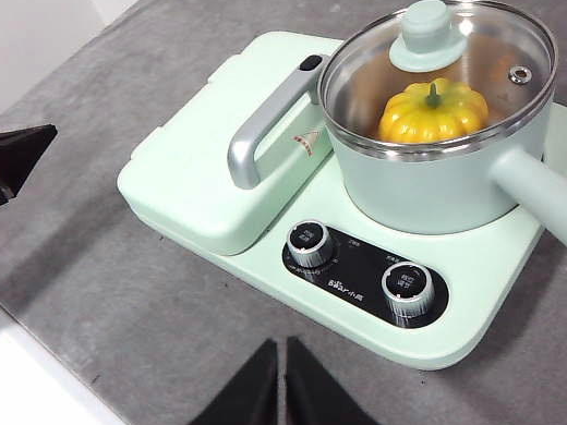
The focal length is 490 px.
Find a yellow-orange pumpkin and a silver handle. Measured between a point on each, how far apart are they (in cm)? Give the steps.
Yellow-orange pumpkin: at (432, 111), depth ~ 35.8 cm
Silver handle: at (264, 129), depth ~ 39.3 cm
Gap in the image plane ~ 12.3 cm
Depth gap = 39.3 - 35.8 = 3.5 cm
Total distance = sqrt(gap in the image plane**2 + depth gap**2) = sqrt(12.3**2 + 3.5**2) = 12.8 cm
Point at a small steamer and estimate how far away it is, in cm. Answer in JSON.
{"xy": [446, 173], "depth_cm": 31.5}
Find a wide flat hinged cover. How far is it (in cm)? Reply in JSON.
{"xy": [212, 168], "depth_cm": 43.6}
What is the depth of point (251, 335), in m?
0.427
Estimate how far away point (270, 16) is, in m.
0.748
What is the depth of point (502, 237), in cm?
34.8
